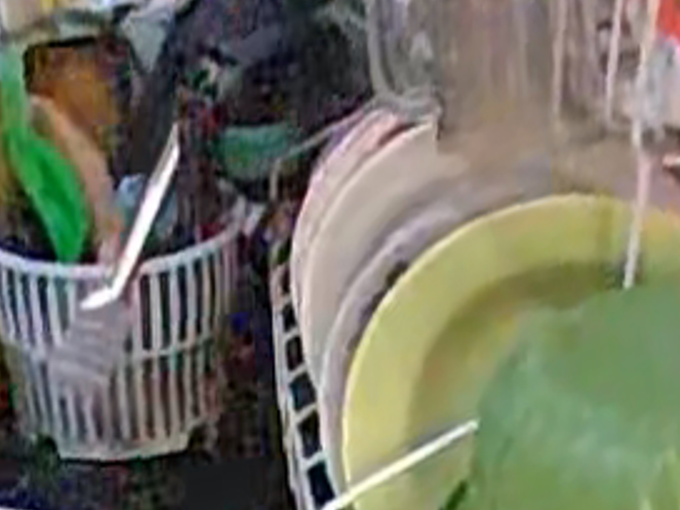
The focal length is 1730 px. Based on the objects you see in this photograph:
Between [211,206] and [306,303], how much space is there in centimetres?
8.9

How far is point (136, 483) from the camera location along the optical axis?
4.083 ft

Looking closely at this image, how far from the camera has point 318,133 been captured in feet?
3.434

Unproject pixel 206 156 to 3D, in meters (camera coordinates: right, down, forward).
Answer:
(-0.080, -0.059, 1.046)

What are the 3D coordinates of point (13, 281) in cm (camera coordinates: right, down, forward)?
(-20.4, 1.7, 109.9)

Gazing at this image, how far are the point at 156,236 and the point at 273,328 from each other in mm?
99

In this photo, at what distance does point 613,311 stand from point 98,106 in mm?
570

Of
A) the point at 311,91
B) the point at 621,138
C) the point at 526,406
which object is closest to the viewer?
the point at 526,406

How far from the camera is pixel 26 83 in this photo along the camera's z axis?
1.123m

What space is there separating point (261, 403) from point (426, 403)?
1.097ft

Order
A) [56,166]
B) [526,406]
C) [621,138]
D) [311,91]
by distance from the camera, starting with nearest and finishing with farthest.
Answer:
1. [526,406]
2. [621,138]
3. [311,91]
4. [56,166]

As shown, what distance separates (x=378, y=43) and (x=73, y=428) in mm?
394

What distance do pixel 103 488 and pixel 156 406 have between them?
0.440 ft

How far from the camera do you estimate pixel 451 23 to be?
2.576 ft

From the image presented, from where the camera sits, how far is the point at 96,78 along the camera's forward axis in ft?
3.747

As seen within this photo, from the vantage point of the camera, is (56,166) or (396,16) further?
(56,166)

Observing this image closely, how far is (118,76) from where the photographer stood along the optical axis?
115.2 centimetres

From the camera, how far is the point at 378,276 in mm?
880

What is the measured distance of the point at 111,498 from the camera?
4.112 ft

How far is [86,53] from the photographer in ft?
3.720

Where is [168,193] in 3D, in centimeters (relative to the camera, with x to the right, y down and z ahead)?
(-10.1, -3.6, 103.4)

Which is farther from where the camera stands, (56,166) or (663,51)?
(56,166)

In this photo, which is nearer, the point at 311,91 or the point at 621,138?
the point at 621,138
